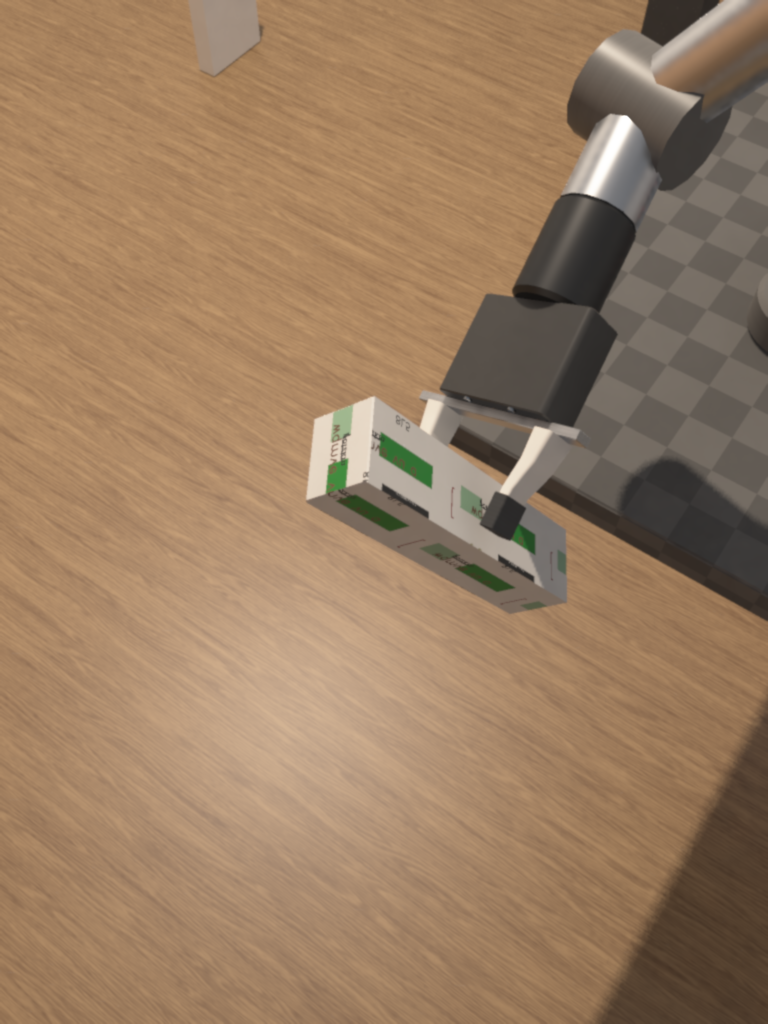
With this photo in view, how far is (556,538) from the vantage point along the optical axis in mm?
613

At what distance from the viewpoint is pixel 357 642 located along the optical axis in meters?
1.53

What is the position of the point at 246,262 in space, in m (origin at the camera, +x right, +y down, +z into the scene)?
(-0.264, -0.480, 1.951)

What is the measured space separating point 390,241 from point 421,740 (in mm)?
1010

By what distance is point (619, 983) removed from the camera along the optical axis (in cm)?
127.8

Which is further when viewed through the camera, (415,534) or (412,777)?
(412,777)

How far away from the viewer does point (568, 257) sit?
551mm

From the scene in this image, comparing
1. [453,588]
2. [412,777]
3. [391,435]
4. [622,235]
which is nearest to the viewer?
[391,435]

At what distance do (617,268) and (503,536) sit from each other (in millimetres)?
165

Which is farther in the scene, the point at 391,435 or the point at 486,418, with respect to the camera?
the point at 486,418

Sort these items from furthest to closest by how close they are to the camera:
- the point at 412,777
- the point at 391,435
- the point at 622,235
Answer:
1. the point at 412,777
2. the point at 622,235
3. the point at 391,435

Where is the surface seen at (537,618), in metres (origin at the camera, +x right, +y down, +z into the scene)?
(0.234, 0.163, 1.549)

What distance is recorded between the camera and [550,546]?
0.60 metres

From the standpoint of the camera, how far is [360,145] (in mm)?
2135

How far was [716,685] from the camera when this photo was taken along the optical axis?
1492mm

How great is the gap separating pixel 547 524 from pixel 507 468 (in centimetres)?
15.2

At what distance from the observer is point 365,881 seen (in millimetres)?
1342

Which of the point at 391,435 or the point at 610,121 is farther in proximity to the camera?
the point at 610,121

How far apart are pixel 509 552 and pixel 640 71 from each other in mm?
274

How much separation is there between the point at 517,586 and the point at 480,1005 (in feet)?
2.91

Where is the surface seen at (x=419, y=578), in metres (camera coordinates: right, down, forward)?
(0.055, 0.104, 1.585)

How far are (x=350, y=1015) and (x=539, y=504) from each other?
0.81 metres

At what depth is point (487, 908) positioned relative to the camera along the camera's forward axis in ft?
4.35
